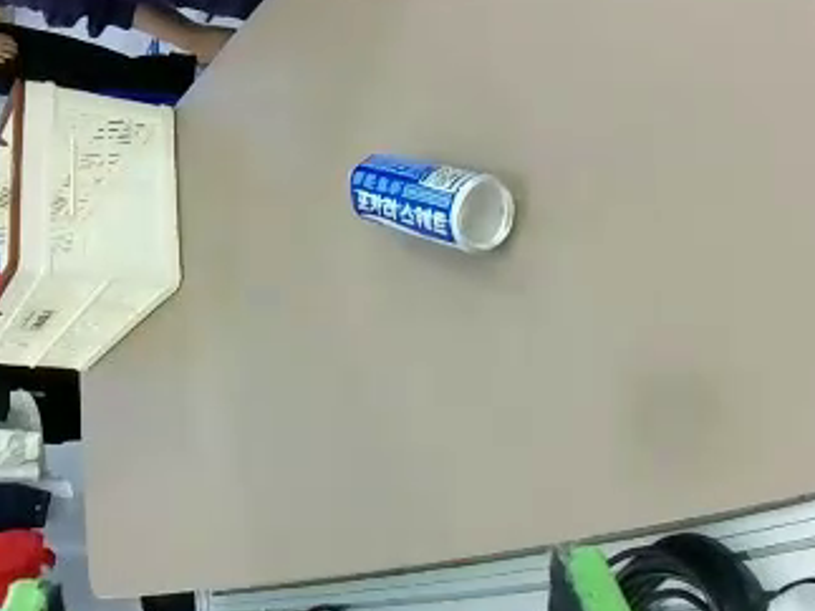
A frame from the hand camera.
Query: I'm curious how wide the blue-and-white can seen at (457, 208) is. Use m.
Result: roughly 0.047 metres
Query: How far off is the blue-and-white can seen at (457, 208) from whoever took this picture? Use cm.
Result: Its depth is about 56.5 centimetres.
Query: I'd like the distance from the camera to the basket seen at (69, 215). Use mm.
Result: Estimated at 1005 millimetres.
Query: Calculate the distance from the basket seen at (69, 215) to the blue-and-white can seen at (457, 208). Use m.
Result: About 0.583 metres apart.
